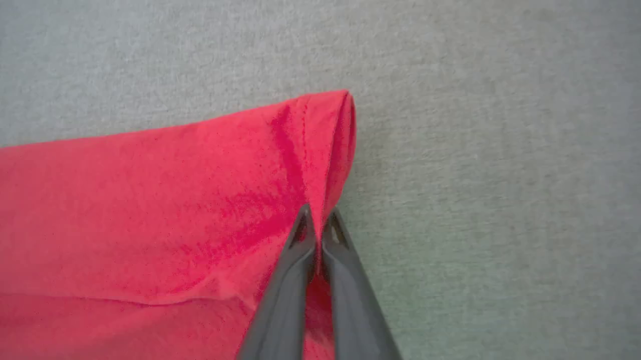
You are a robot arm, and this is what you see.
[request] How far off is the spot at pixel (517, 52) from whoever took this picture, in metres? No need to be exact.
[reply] About 0.13 metres
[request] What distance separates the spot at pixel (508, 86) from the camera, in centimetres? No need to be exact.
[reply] About 12 centimetres
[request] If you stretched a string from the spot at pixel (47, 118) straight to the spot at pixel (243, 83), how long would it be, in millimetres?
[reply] About 129 millimetres
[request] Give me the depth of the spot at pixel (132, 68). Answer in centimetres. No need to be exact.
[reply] About 15 centimetres
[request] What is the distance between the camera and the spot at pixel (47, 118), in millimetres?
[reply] About 146 millimetres
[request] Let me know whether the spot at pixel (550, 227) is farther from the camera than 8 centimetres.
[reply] Yes
